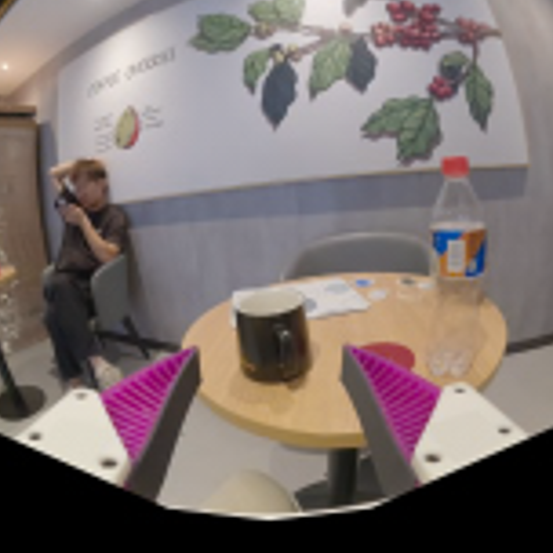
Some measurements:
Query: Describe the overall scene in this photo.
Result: A gripper with magenta ribbed fingers faces a round wooden table holding a dark mug, a plastic bottle and some papers. Behind it, a large wall panel shows a branch with green leaves and red berries. On the left, someone in dark clothes sits in a chair.
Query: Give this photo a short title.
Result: Gripper at a café table
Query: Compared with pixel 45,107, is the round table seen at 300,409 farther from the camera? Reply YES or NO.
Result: NO
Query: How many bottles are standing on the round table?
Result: There is one bottle on the table.
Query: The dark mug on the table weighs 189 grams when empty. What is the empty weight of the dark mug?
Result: The dark mug weighs 189 grams when empty.
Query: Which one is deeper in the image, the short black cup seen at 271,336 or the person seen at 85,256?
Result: the person
